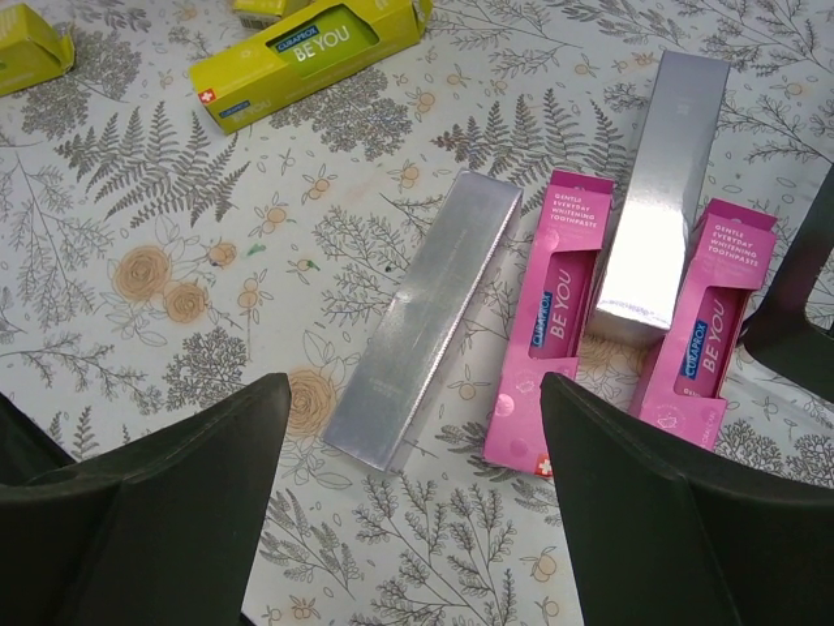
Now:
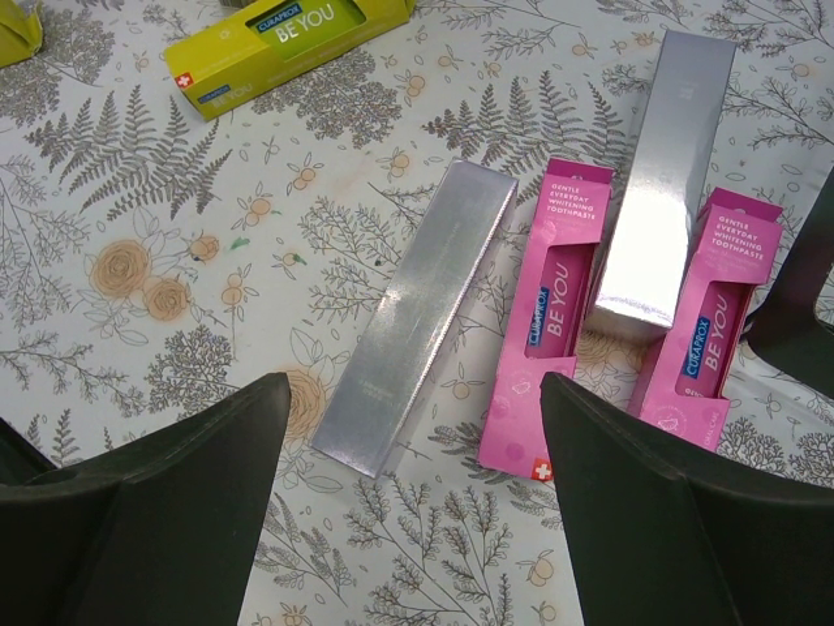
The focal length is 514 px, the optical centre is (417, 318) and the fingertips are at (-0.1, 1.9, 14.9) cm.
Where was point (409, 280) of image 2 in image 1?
[418, 284]
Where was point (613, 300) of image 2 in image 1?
[613, 303]
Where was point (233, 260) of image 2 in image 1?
[250, 265]
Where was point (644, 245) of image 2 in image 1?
[643, 252]
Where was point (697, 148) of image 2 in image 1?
[693, 160]
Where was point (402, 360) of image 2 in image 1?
[410, 359]
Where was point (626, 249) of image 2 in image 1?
[626, 256]
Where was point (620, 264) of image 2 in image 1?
[621, 269]
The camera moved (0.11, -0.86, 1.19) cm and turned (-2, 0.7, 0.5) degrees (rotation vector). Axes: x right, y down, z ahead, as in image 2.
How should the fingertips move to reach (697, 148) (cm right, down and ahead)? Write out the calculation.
In image 1: (693, 160)
Lens distortion: small
With the camera's turn undone = (693, 160) rotated by (2, -0.7, -0.5) degrees = (687, 139)
Parallax in x = 687 − 697 = -10 px
Pixels from centre = 687 − 417 = 270 px
Depth = (focal length × move right − pixels from centre × move ahead) ÷ parallax = (514 × 0.11 − 270 × 1.19) ÷ (-10) = (56.54 − 321.3) ÷ (-10) = -264.76 ÷ (-10) = 26.5 cm
Right of the camera ≈ 14.7 cm
Down from the camera ≈ -8.9 cm
From the fingertips = (right, down, depth) − fingertips = (14.7, -8.9, 26.5) − (-0.1, 1.9, 14.9) = (14.8, -10.8, 11.6) cm
Is that point where the fingertips would close? no
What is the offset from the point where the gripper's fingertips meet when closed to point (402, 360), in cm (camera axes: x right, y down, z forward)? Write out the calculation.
In image 1: (410, 359)
Lens distortion: small
With the camera's turn undone = (410, 359) rotated by (2, -0.7, -0.5) degrees = (404, 341)
Parallax in y = 341 − 360 = -19 px
Pixels from centre = 341 − 318 = 23 px
Depth = (focal length × move down − pixels from centre × move ahead) ÷ parallax = (514 × (-0.86) − 23 × 1.19) ÷ (-19) = (-442.04 − 27.37) ÷ (-19) = -469.41 ÷ (-19) = 24.7 cm
Right of the camera = (x − centre x) × depth ÷ focal length = (402 − 417) × 24.7 ÷ 514 = -0.7 cm
Down from the camera = (y − centre y) × depth ÷ focal length = (360 − 318) × 24.7 ÷ 514 = 2.0 cm
From the fingertips = (right, down, depth) − fingertips = (-0.7, 2.0, 24.7) − (-0.1, 1.9, 14.9) = (-0.6, 0.1, 9.8) cm
Is that point where the fingertips would close? no
